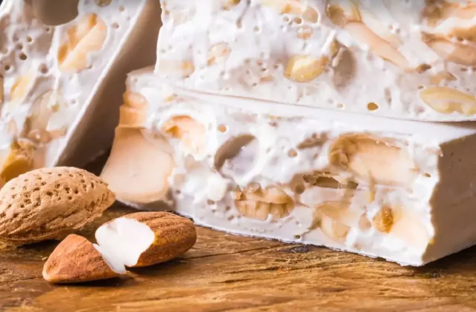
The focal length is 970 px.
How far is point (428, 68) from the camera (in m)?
0.18
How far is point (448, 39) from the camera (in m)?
0.18
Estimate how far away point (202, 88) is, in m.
0.20
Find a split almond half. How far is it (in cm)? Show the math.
Location: (144, 239)
Edges: (94, 246), (195, 231)
Size in pixels = √((195 − 94)² + (246 − 231)²) = 102 px
True size ≈ 1.9 cm
Depth = focal length × true size ÷ size in pixels = 970 × 1.9 ÷ 102 = 18.1 cm
